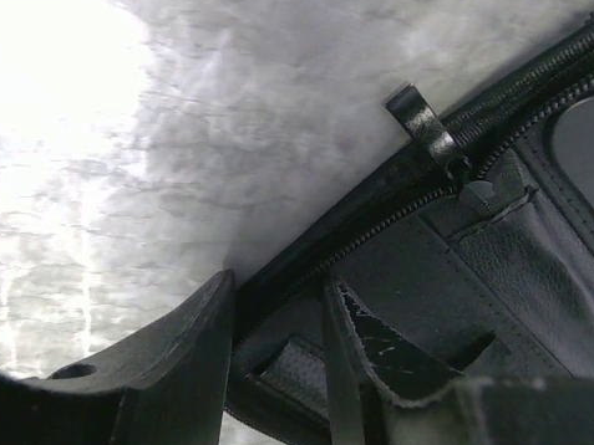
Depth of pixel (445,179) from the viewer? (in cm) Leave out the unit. 13.4
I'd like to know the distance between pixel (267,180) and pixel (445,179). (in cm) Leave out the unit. 4.9
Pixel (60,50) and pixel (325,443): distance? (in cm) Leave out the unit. 16.4
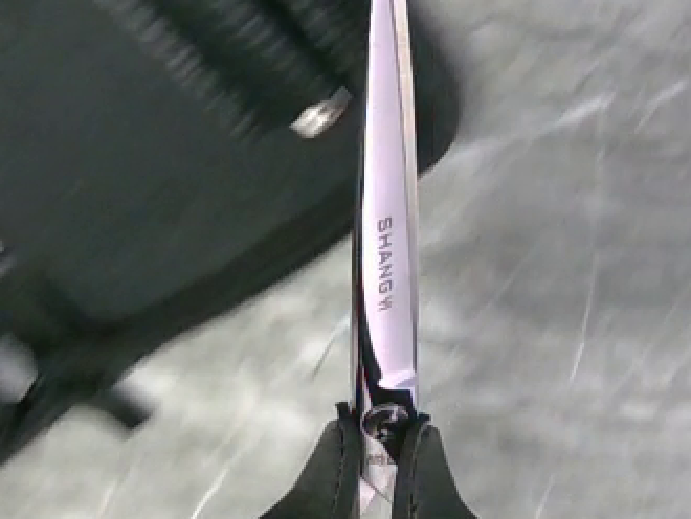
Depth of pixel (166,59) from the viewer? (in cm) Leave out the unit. 14.8
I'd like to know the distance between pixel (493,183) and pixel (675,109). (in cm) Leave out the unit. 3.8
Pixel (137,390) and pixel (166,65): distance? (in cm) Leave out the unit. 8.0
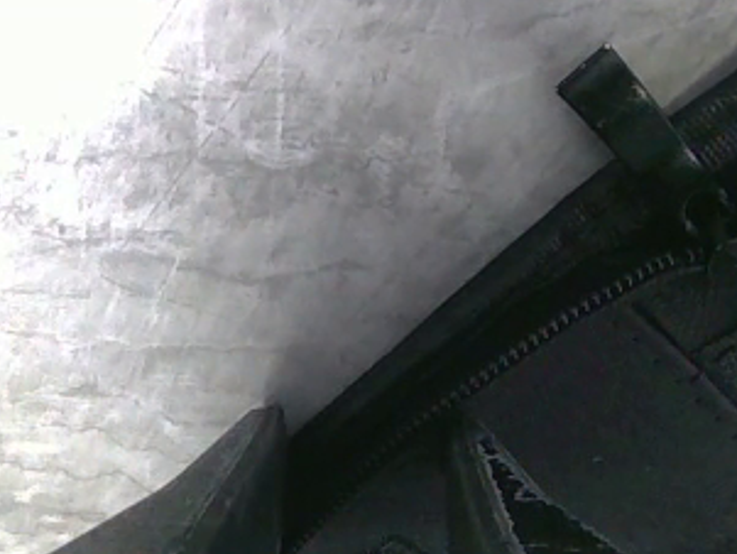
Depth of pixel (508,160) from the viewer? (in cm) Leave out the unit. 13.2
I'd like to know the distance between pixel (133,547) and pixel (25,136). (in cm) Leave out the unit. 6.1
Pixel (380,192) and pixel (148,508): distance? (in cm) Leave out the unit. 5.4
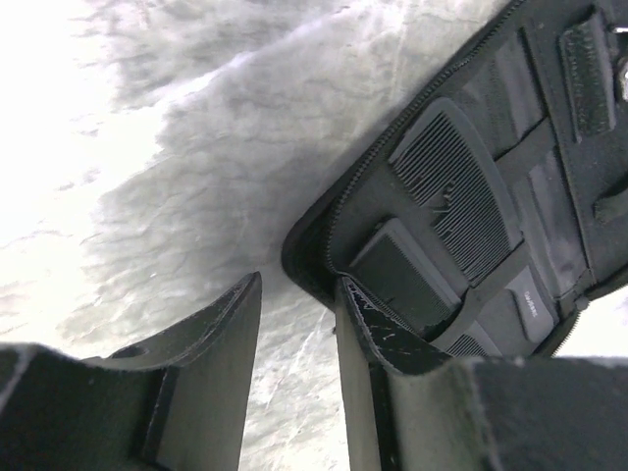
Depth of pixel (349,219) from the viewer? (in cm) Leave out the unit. 14.4
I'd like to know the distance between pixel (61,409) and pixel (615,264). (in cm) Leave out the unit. 31.1
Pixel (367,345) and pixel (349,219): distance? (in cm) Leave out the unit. 6.9
